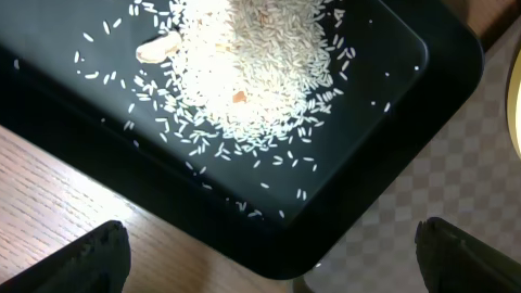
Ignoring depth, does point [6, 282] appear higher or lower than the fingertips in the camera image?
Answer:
Lower
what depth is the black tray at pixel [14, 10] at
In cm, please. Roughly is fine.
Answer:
19
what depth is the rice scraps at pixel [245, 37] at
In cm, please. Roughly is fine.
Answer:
21
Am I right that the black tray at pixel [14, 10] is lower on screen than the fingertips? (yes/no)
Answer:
No
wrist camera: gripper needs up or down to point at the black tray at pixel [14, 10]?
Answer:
up
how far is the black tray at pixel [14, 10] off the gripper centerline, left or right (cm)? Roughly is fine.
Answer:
left: 14
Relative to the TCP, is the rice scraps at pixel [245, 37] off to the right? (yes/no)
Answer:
No
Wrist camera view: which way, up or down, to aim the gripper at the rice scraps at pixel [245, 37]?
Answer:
up
